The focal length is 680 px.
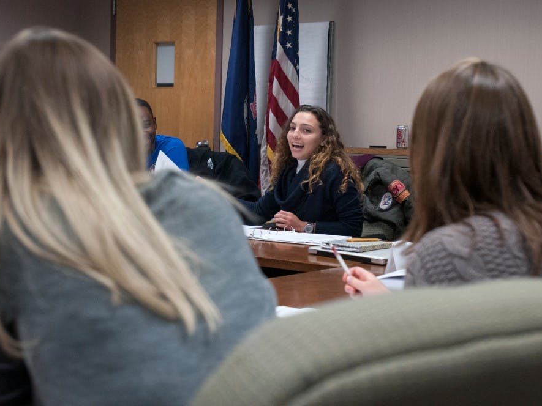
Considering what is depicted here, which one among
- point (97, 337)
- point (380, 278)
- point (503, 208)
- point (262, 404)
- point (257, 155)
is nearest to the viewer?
point (262, 404)

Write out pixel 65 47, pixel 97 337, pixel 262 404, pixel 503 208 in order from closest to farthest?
pixel 262 404 → pixel 97 337 → pixel 65 47 → pixel 503 208

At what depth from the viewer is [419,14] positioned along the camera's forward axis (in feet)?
16.9

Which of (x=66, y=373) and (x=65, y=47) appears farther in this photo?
(x=65, y=47)

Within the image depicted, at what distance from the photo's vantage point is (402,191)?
12.0ft

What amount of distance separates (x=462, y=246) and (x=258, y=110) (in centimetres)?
461

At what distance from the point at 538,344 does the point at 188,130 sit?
19.3 feet

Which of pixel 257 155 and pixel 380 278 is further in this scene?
pixel 257 155

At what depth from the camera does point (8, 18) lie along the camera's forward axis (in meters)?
5.87

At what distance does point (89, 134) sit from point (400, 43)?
4.68m

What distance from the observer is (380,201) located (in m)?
3.73

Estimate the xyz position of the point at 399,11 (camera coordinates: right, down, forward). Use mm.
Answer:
(986, -1467, 5216)

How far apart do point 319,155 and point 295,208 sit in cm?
31

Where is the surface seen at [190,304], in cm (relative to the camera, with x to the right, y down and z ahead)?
(-9, 11, 76)

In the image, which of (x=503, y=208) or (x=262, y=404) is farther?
(x=503, y=208)

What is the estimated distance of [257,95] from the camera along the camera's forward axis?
18.4 ft

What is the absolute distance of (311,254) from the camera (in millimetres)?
2512

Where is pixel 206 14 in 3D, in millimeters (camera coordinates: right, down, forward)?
(-564, -1656, 5958)

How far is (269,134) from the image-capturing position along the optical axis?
5.17m

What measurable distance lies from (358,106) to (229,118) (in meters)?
1.03

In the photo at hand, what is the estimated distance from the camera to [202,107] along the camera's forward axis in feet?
19.8

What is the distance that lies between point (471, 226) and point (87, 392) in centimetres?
68

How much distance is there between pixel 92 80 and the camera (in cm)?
87
